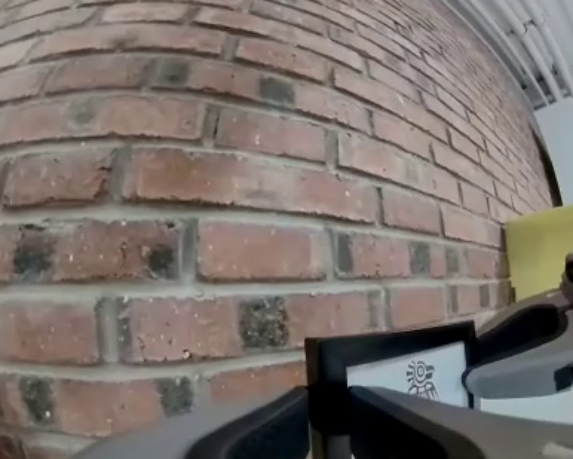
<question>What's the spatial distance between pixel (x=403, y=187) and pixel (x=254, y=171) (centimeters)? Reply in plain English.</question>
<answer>Pixel (x=403, y=187) and pixel (x=254, y=171) sit about 18.0 centimeters from each other.</answer>
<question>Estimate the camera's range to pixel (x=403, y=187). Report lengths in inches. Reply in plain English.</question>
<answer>Pixel (x=403, y=187) lies at roughly 10.2 inches from the camera.</answer>
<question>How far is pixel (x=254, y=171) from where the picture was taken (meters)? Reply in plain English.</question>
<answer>Relative to the camera, pixel (x=254, y=171) sits at a depth of 0.200 meters.</answer>
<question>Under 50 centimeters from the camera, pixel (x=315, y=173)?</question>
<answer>yep</answer>
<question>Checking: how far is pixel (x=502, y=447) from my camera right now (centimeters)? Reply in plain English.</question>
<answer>The camera sees pixel (x=502, y=447) at a depth of 2.1 centimeters.</answer>
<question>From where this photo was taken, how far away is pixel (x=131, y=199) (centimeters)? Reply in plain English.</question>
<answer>Looking through the camera, pixel (x=131, y=199) is about 16.3 centimeters away.</answer>
